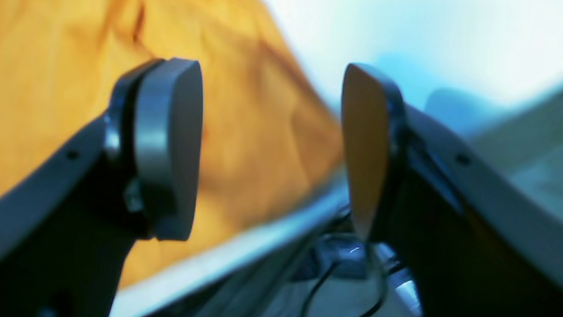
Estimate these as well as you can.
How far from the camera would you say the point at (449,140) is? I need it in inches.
3.3 inches.
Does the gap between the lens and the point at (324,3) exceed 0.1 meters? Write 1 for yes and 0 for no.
1
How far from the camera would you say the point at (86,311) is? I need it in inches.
3.1 inches.
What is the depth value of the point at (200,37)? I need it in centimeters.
20.0 centimeters.
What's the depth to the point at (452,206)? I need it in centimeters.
7.2 centimeters.
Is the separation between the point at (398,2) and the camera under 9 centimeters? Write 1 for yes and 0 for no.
0
